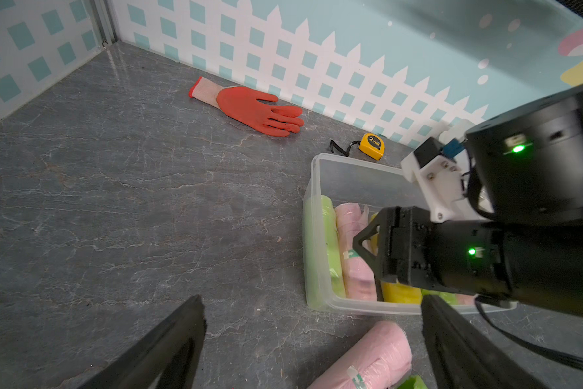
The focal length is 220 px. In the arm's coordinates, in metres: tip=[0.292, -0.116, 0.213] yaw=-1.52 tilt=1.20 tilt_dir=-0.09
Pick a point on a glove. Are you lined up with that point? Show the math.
Glove: at (273, 120)
Spot straight below the gripper: (248, 356)
Gap right in the picture: about -0.016 m, after correcting for the viewing angle (in raw pixels, the point is right of the landing spot)
Gap up in the picture: about 0.369 m
Picture right, in the arm's axes = (cos(yaw), sin(yaw)) = (cos(-1.52), sin(-1.52)) = (0.051, -0.999)
Picture up, in the arm's axes = (-sin(yaw), cos(yaw)) = (0.999, 0.051)
Move = gap right * picture right + gap up * picture up = -0.016 * (0.051, -0.999) + 0.369 * (0.999, 0.051) = (0.368, 0.035) m
New position = tip + move = (0.292, -0.116) + (0.368, 0.035) = (0.660, -0.081) m
Distance to move = sqrt(0.368^2 + 0.035^2) = 0.370 m
Lined up (within 0.02 m)? 0.370 >= 0.02, so no
